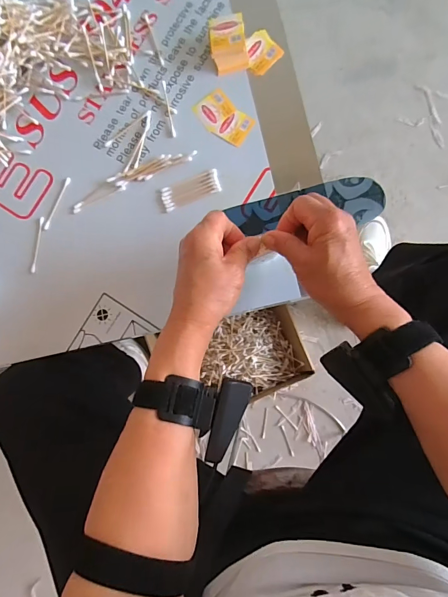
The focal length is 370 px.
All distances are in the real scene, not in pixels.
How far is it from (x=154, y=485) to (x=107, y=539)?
0.042 m

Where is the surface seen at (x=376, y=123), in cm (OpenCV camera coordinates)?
(37.3, -42.9, 89.3)

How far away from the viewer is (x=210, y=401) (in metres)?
0.310

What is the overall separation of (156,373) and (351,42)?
3.303 ft

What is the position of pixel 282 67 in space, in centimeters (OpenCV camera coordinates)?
(7.1, -28.0, 44.3)

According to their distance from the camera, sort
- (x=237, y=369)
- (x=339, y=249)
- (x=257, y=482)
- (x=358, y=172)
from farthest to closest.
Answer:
1. (x=358, y=172)
2. (x=237, y=369)
3. (x=257, y=482)
4. (x=339, y=249)

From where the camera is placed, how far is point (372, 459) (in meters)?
0.369

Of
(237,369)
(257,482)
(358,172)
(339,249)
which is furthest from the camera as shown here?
(358,172)

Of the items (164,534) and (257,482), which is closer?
(164,534)

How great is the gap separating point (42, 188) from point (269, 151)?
28.9 centimetres

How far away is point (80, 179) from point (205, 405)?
32.7 cm

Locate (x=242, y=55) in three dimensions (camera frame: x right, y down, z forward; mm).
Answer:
(22, -290, 435)

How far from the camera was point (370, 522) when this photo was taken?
31.1 cm

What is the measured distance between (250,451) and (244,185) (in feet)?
2.086

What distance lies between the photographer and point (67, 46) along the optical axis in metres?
0.458

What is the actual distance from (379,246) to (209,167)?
1.636 ft

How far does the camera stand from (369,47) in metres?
0.908

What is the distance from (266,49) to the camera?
446 mm

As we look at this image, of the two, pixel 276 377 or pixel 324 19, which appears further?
pixel 324 19

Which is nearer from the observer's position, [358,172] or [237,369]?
[237,369]

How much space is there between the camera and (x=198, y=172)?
444mm

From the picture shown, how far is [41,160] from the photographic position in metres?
0.469

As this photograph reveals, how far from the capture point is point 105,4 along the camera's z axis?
1.556 ft
